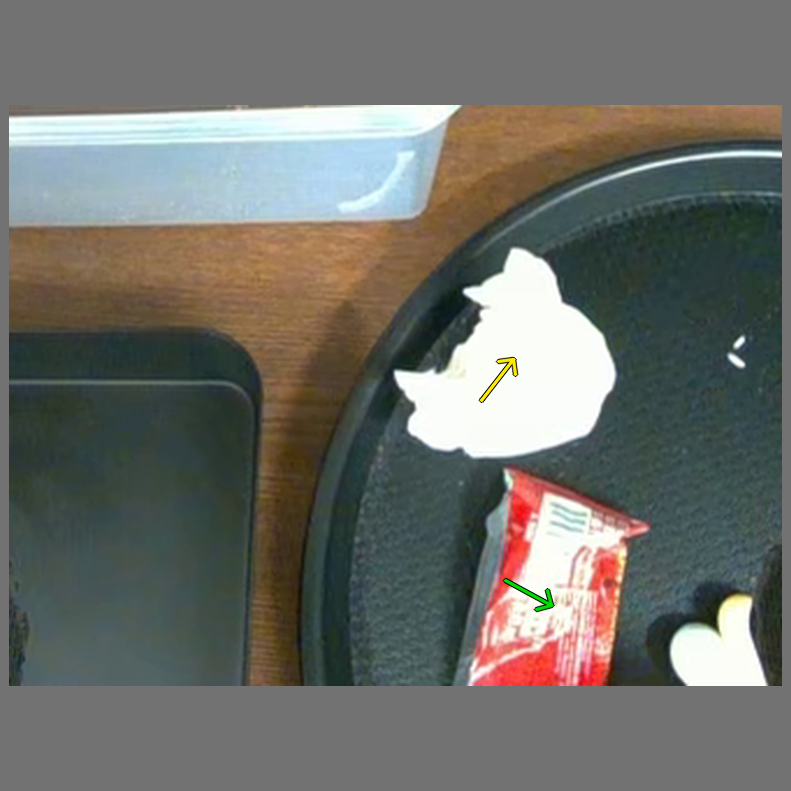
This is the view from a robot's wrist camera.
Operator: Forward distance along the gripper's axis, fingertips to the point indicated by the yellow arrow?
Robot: 15.5 cm
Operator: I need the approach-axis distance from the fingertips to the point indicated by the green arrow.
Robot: 12.3 cm
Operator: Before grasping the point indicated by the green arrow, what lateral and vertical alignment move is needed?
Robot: 5.5 cm right / 13.1 cm down
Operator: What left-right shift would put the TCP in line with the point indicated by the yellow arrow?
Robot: 4.1 cm right
